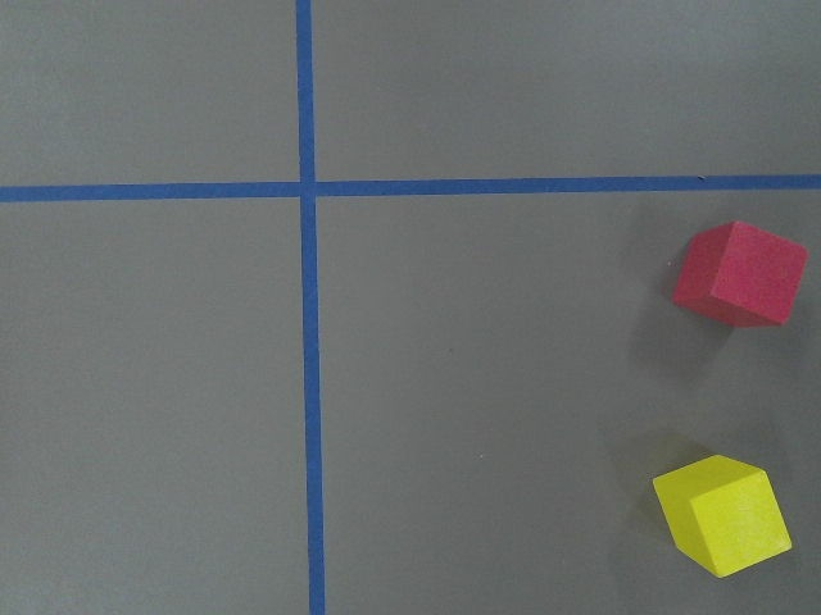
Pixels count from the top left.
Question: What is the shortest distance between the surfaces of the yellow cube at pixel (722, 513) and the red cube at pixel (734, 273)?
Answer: approx. 8.3 cm

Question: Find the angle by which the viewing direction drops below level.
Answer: approx. 86°

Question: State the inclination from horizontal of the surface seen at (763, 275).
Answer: approx. 2°

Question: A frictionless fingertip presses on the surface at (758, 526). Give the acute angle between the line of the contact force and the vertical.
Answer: approx. 2°

